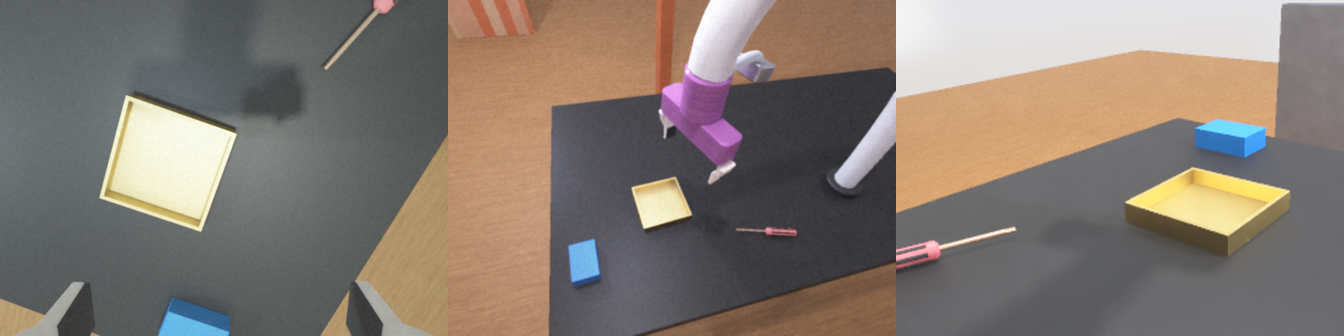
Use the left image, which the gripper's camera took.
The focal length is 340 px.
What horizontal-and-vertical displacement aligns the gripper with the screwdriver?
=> That's 14.3 cm right and 14.6 cm up.
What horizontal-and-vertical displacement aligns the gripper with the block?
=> That's 3.2 cm left and 18.4 cm down.
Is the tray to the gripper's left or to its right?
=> It's left for the tray.
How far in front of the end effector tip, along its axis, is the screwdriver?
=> About 21.3 cm.
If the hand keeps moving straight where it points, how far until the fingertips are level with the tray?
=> About 23.3 cm, forward only.
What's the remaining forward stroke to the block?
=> Roughly 21.2 cm ahead of the tips.
